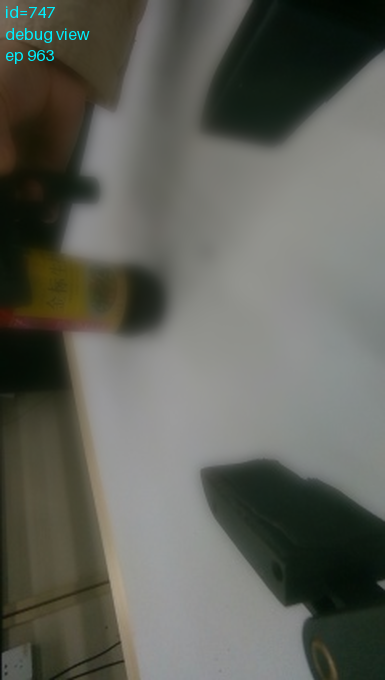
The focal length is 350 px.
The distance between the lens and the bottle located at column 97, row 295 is 26.2 cm.
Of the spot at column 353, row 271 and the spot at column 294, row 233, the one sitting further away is the spot at column 294, row 233.
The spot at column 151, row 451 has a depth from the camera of 30.5 cm.
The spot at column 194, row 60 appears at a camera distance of 28.2 cm.
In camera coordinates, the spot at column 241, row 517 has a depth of 7.0 cm.
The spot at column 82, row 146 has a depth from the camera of 57.2 cm.
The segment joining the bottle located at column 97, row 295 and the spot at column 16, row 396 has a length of 169.6 cm.
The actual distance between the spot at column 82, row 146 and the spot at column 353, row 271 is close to 56.9 cm.
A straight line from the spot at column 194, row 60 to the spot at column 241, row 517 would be 34.0 cm long.
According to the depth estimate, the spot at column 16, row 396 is 172.3 cm from the camera.
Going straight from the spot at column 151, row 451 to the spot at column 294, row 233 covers 21.5 cm.
